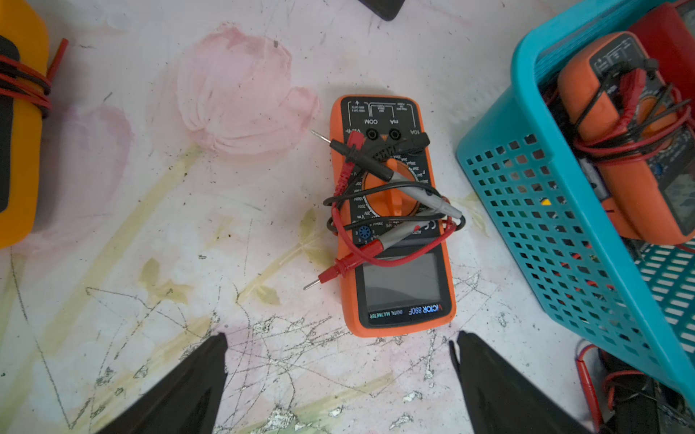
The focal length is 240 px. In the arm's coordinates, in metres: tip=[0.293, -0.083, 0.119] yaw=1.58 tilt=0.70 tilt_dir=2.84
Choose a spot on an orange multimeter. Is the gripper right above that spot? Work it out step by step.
Orange multimeter: at (393, 210)
Spot straight below the gripper: (310, 304)
Offset right in the picture ≈ 0.052 m
Offset up in the picture ≈ 0.065 m
Picture right, in the arm's axes = (cos(yaw), sin(yaw)) = (cos(1.58), sin(1.58)) = (-0.009, 1.000)
Picture up, in the arm's axes = (-sin(yaw), cos(yaw)) = (-1.000, -0.009)
Move = offset right · picture right + offset up · picture up = 0.052 · (-0.009, 1.000) + 0.065 · (-1.000, -0.009) = (-0.065, 0.051) m
Goal = tip + move = (0.293, -0.083) + (-0.065, 0.051) = (0.228, -0.032) m
Distance to move = √((-0.065)² + 0.051²) = 0.083 m
Lined up (within 0.02 m)? 0.083 ≥ 0.02, so no
